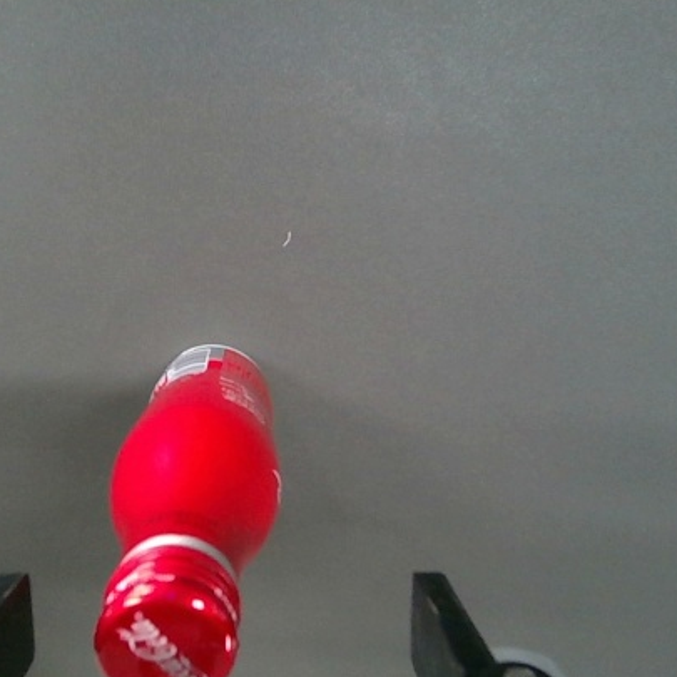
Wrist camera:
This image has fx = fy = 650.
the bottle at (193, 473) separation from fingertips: 2.7 centimetres
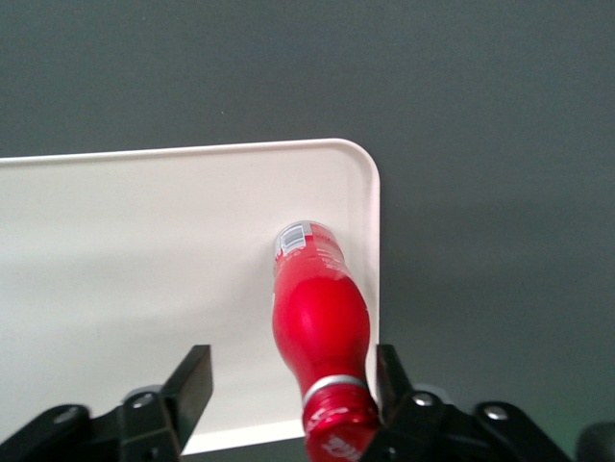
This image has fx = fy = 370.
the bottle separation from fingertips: 2.0 centimetres
